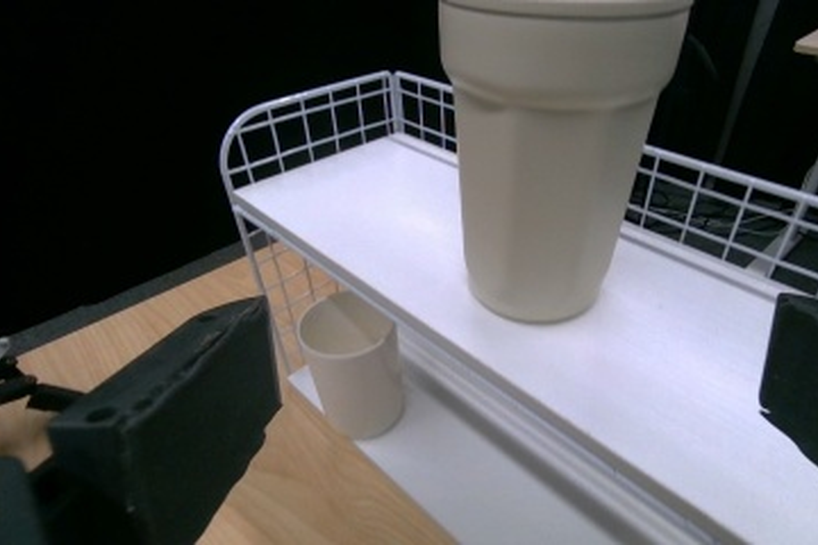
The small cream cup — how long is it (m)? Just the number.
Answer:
0.115
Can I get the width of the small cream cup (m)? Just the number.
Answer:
0.063
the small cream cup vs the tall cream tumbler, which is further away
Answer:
small cream cup
